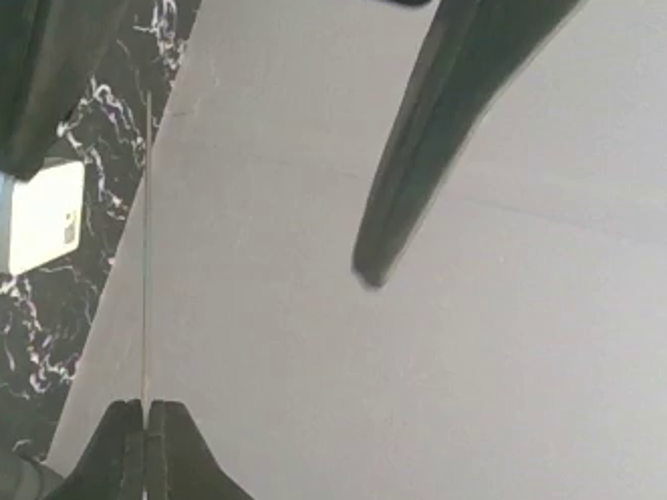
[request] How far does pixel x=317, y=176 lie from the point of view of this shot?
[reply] 81.7 cm
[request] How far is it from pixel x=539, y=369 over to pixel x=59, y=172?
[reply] 41.1 cm
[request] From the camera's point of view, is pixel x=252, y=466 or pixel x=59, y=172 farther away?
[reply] Pixel x=252, y=466
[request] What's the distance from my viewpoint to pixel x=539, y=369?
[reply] 74.2 cm
